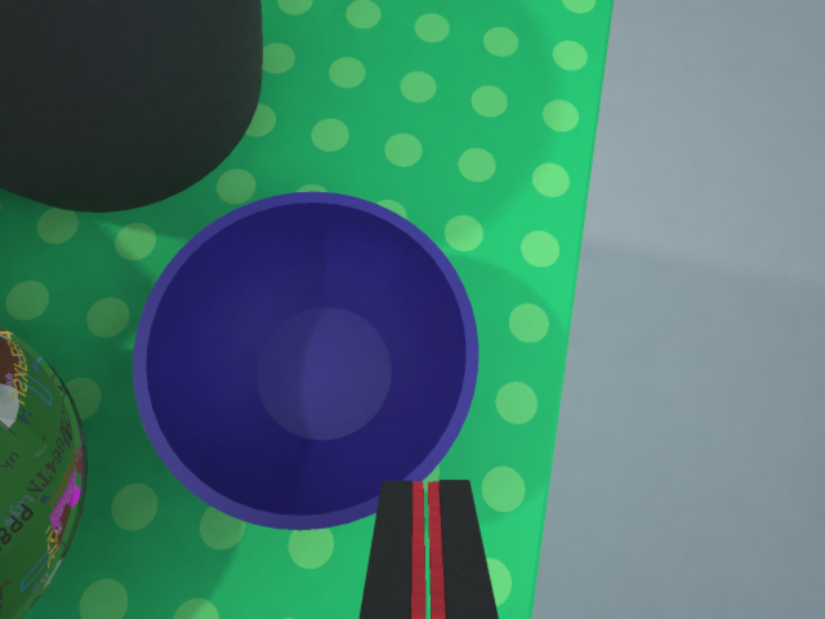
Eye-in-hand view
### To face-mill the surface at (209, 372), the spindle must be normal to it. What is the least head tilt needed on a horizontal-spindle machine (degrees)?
34°

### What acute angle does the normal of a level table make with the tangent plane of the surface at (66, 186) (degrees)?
9°

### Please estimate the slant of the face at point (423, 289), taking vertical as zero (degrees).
22°

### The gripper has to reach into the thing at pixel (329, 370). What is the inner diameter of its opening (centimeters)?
9.6cm

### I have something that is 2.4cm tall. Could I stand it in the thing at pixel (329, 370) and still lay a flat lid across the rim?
yes

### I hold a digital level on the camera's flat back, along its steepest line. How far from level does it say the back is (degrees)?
15°

